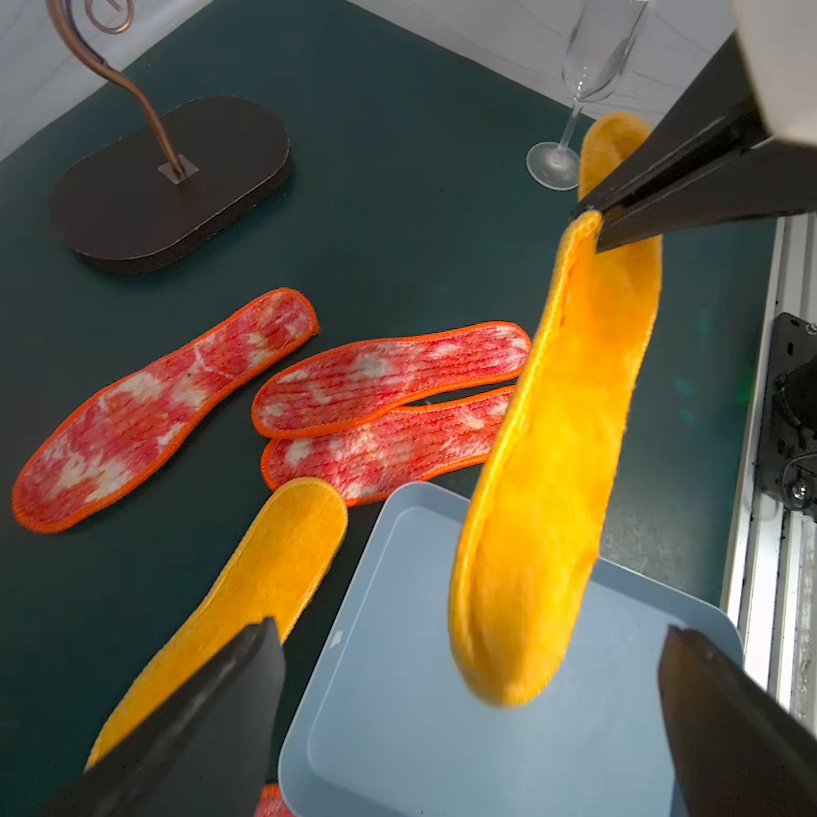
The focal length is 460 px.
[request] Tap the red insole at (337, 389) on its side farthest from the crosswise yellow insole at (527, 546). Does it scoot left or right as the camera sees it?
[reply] right
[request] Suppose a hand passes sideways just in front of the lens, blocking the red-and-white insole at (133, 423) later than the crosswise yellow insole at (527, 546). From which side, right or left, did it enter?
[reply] right
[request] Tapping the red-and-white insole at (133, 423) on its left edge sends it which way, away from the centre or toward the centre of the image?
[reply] toward the centre
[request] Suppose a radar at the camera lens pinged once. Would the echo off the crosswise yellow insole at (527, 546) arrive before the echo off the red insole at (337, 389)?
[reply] yes
